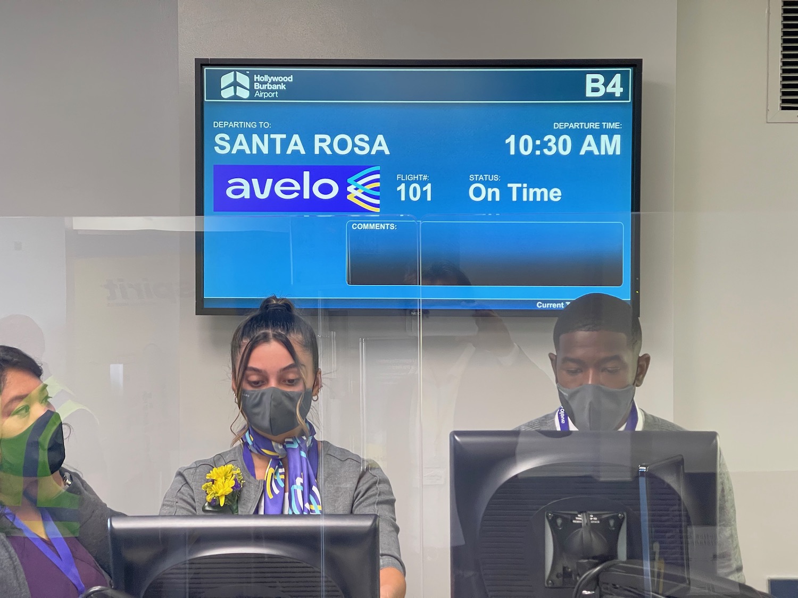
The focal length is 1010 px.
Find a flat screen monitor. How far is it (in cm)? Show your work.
Position in the image: (441, 196)
Endpoints: (199, 186), (639, 180)
Span in the image = √((639 - 199)² + (186 - 180)²) = 440 px
True span ≈ 112.8 cm
Depth = focal length · true span / span in the image = 1010 · 112.8 / 440 = 258.9 cm
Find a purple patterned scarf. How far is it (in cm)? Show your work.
Position in the image: (296, 470)
Endpoints: (250, 427), (308, 513)
Span in the image = √((308 - 250)² + (513 - 427)²) = 104 px
True span ≈ 17.5 cm
Depth = focal length · true span / span in the image = 1010 · 17.5 / 104 = 170.0 cm
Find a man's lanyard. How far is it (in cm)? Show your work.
Position in the image: (566, 424)
Endpoints: (555, 419), (637, 419)
Span in the image = 637 - 555 = 82 px
True span ≈ 13.1 cm
Depth = focal length · true span / span in the image = 1010 · 13.1 / 82 = 161.4 cm
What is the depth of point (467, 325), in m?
1.710
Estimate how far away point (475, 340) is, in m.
1.717
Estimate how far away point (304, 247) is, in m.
1.724
